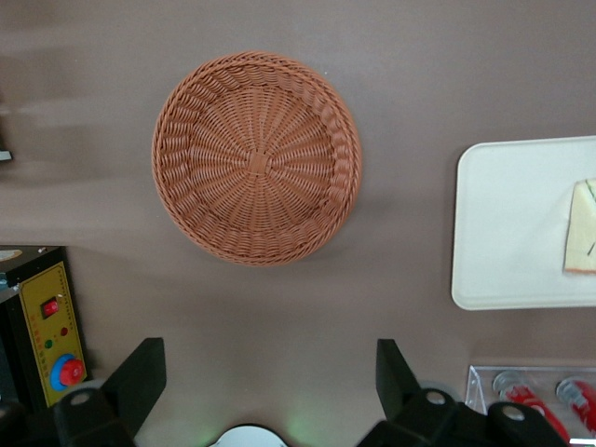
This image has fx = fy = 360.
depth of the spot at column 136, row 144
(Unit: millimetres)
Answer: 556 mm
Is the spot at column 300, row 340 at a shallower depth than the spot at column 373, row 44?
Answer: no
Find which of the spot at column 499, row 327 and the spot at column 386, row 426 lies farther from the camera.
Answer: the spot at column 499, row 327
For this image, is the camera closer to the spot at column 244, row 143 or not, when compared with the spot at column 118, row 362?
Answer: yes
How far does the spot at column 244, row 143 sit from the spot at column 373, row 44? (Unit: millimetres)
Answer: 228 mm
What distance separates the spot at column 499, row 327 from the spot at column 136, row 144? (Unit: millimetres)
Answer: 659 mm
